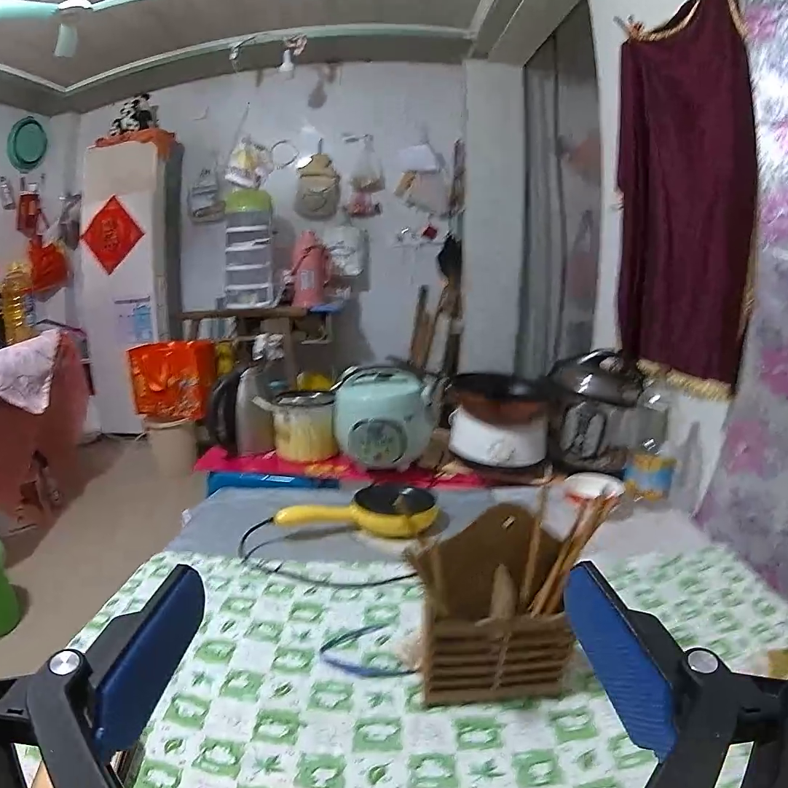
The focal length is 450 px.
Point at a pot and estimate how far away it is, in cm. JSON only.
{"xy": [304, 414], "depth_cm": 99.5}
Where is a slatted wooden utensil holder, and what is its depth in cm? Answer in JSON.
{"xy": [478, 658], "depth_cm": 35.8}
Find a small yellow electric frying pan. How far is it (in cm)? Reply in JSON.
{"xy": [385, 510], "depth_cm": 74.4}
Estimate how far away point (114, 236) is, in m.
1.885
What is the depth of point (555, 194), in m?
1.989
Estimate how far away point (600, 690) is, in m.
0.372
